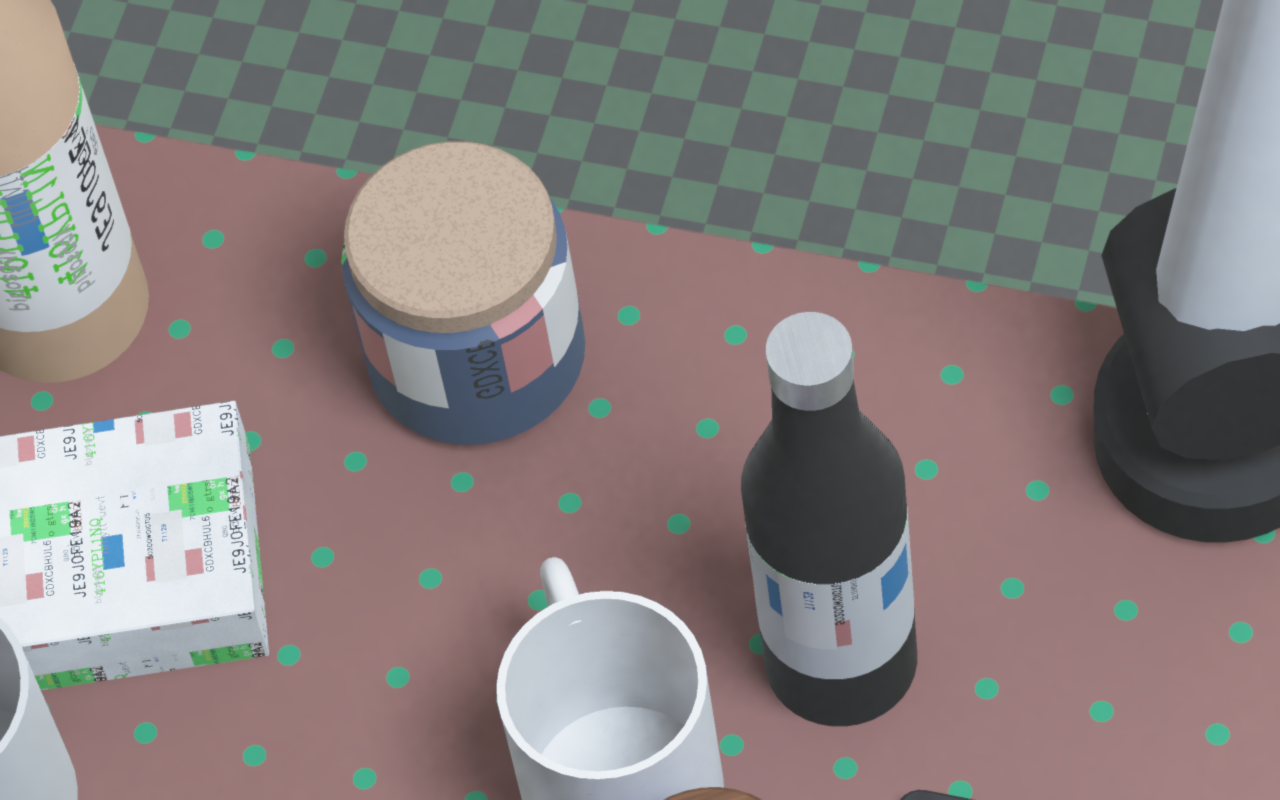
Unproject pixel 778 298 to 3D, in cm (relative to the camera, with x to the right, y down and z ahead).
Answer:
(5.7, -4.2, 183.9)

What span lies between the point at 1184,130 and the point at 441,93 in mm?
440

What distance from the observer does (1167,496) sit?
173.9 centimetres

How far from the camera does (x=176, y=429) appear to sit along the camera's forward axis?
178.6cm

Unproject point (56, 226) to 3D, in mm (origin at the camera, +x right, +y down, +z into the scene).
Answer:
(-230, -68, 1761)

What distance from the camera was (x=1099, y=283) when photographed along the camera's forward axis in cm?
255.4

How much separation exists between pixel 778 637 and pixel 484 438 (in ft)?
0.585

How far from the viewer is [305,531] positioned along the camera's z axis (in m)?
1.802

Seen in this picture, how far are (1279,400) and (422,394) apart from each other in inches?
13.42

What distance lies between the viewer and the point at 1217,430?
1698 mm

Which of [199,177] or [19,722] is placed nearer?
[19,722]

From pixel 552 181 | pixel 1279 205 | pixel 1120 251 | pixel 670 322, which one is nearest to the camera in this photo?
pixel 1279 205

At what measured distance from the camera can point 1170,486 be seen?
1738mm

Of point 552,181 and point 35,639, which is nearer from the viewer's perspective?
point 35,639

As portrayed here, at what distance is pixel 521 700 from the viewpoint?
1688mm

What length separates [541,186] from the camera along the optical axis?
1.760m

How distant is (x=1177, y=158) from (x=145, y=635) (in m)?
1.013

